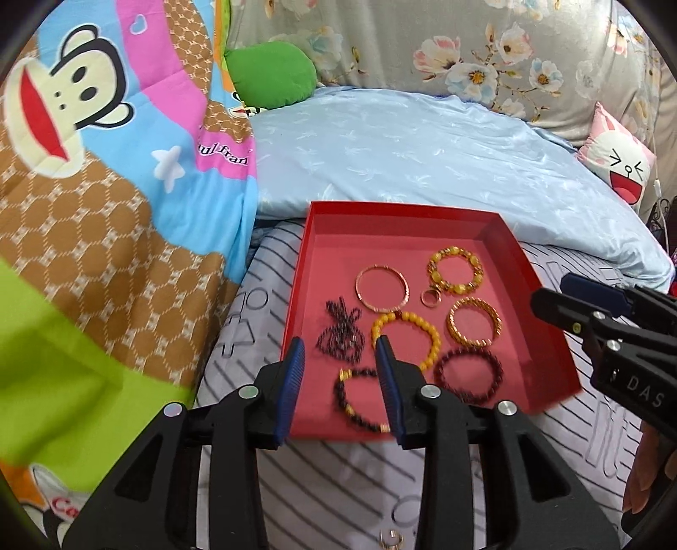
Can you measure the surface at (347, 381) to the surface at (490, 158)? -> Around 51.2 cm.
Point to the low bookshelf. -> I can't spot any low bookshelf.
how much further is the surface at (472, 111) than the red tray located at (546, 339) from the cam -> It's 52.7 cm farther away.
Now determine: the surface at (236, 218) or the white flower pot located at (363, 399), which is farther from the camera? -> I can't find the white flower pot in this picture.
